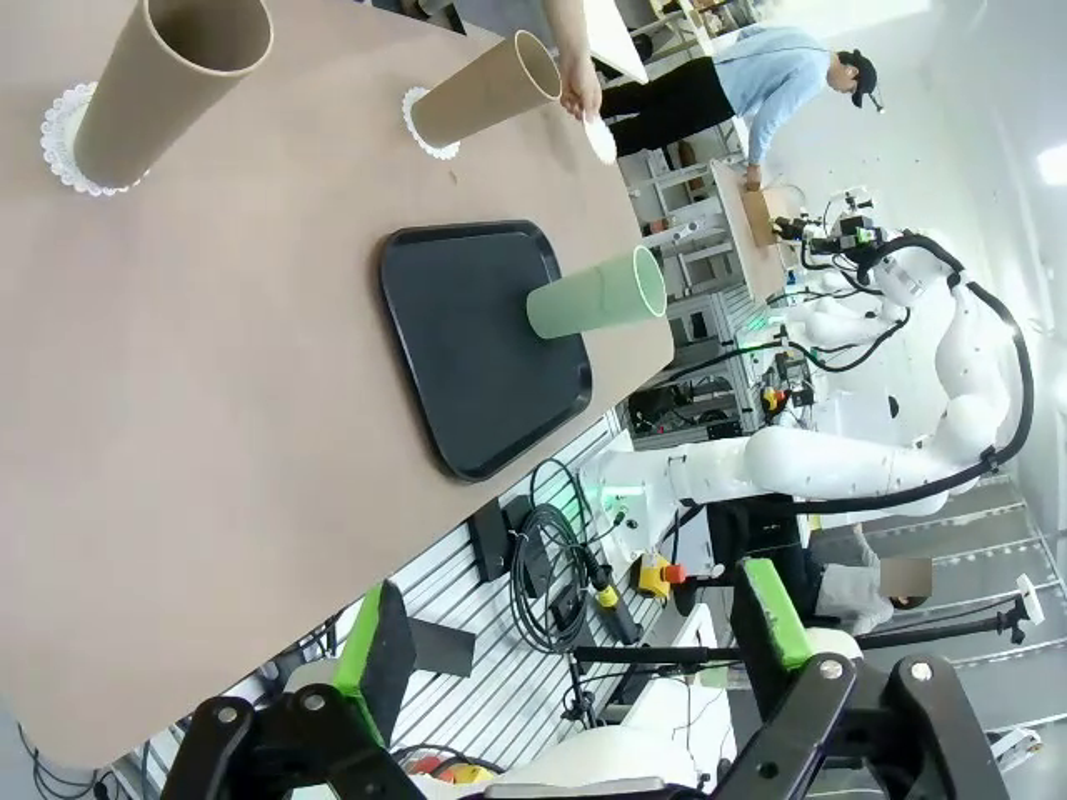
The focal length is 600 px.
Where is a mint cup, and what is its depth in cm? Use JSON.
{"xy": [617, 292], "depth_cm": 68.1}
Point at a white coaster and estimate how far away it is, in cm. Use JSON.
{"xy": [445, 154], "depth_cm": 67.4}
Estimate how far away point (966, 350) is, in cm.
86.6
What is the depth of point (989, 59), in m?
2.517
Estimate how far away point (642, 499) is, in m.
1.081
